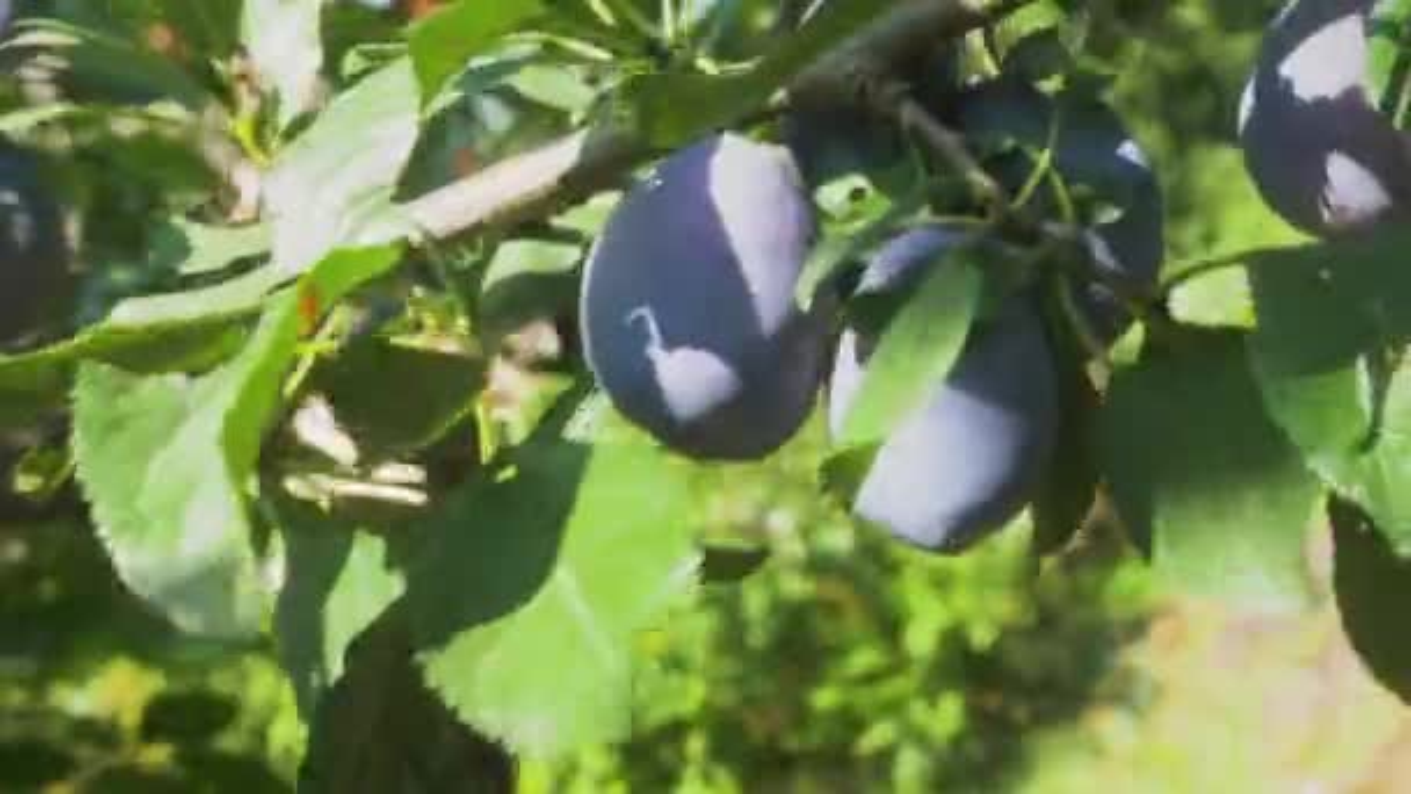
Question: Is the dark purple plum @ (957, 419)'s width under 50 millimetres? (Y/N)
Answer: Y

Question: Is the plum @ (708, 302)'s width under 70 millimetres? (Y/N)
Answer: Y

Question: how long the dark purple plum @ (957, 419) in real life
Answer: 44 millimetres

Question: Length of the straight line joining the plum @ (708, 302) and the dark purple plum @ (957, 419)?
Answer: 38 millimetres

